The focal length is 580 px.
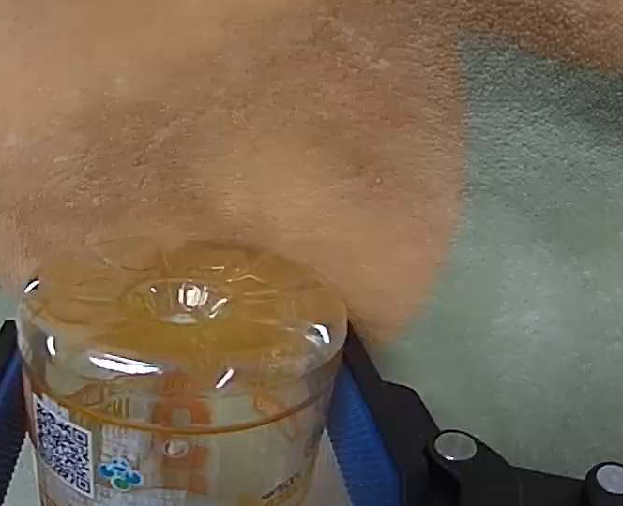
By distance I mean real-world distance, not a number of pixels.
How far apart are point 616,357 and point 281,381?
0.219 ft

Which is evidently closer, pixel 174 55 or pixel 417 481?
pixel 417 481

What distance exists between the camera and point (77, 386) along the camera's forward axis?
0.080 meters

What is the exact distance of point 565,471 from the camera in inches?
4.45

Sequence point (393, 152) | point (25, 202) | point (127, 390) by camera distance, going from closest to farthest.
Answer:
point (127, 390)
point (393, 152)
point (25, 202)

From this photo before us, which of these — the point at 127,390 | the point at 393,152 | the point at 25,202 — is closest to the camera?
the point at 127,390

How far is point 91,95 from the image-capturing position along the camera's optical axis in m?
0.114

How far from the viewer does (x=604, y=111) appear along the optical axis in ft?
0.289

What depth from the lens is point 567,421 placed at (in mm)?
109

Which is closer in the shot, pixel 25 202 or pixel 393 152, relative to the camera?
pixel 393 152

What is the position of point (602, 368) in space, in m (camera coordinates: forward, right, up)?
(0.103, 0.059, -0.024)

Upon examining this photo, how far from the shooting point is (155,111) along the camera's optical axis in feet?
0.365

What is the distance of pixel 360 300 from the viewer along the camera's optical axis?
4.49 inches

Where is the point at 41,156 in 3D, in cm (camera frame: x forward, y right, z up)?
(12.2, -6.2, 2.2)

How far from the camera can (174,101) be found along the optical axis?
0.109 m

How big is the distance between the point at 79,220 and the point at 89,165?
0.014 metres

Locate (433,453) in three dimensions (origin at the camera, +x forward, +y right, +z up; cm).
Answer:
(8.5, 2.0, -3.1)

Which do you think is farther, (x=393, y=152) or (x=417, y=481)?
(x=393, y=152)

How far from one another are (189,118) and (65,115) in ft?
0.103

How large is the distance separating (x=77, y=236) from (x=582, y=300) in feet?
0.361

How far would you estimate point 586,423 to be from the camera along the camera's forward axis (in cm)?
10.8

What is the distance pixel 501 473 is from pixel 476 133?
0.055m
